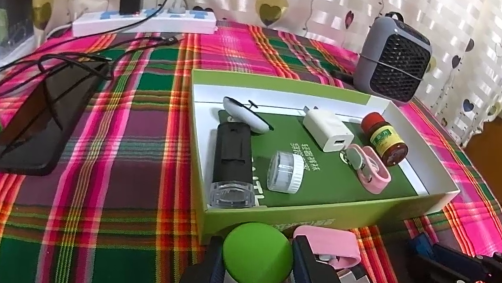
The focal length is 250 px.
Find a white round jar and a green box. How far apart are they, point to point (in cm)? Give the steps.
White round jar: at (286, 172), depth ≈ 15.7 cm
Green box: at (298, 215), depth ≈ 13.2 cm
Difference across the image ≈ 2.4 cm
Depth difference = 15.7 − 13.2 = 2.5 cm
Distance = √(difference across the image² + depth difference²) = √(2.4² + 2.5²) = 3.5 cm
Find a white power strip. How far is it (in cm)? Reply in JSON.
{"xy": [144, 21], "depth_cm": 32.4}
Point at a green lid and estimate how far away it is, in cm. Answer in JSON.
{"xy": [257, 262], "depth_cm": 10.7}
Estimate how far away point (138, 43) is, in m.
0.301
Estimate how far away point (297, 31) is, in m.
0.500
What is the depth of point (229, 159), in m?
0.154
